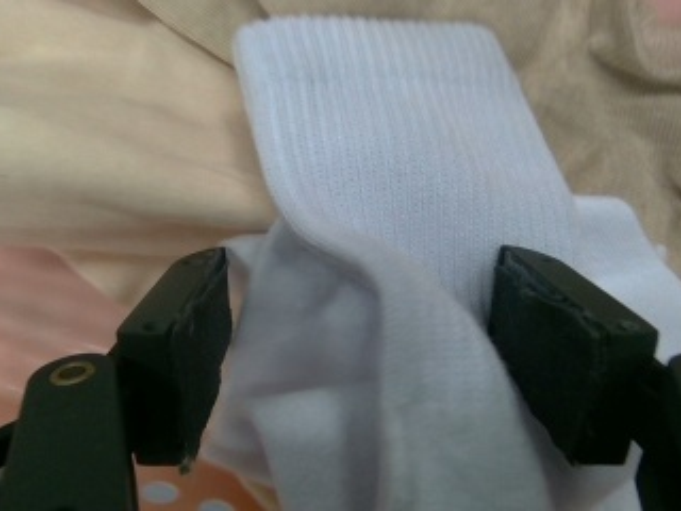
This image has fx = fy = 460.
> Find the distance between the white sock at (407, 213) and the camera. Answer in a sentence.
The white sock at (407, 213) lies at roughly 0.097 m from the camera.
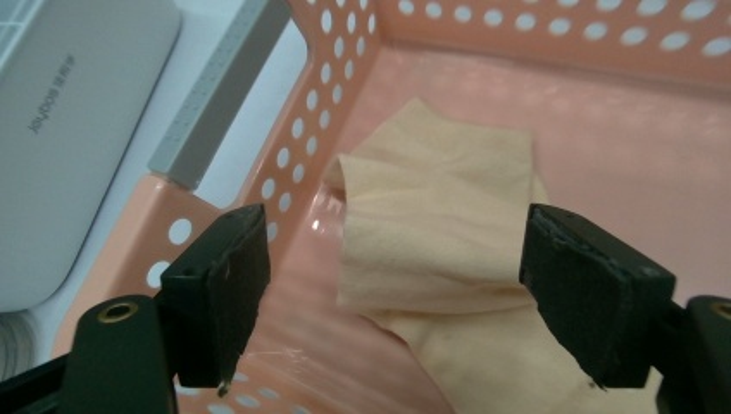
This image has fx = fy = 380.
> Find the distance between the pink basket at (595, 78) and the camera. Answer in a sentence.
The pink basket at (595, 78) lies at roughly 0.179 m from the camera.
